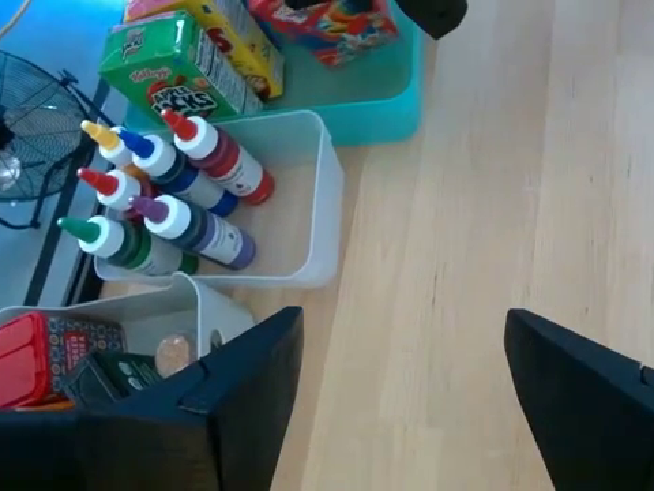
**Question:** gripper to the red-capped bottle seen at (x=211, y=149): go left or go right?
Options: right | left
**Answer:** left

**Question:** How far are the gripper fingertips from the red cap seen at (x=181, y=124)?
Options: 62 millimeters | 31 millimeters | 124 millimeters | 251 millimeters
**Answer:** 251 millimeters

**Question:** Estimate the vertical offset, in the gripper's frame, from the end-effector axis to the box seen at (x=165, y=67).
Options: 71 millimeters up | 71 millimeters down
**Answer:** 71 millimeters up

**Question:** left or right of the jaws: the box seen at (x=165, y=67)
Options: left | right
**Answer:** left

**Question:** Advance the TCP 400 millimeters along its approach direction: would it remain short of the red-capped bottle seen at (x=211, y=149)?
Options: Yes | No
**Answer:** No

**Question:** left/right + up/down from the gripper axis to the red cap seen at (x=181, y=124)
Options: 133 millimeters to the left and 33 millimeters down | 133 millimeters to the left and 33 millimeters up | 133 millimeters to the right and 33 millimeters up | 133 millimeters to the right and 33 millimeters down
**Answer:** 133 millimeters to the left and 33 millimeters up

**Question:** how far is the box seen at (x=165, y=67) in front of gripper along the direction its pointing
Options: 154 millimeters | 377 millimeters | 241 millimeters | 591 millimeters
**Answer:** 241 millimeters

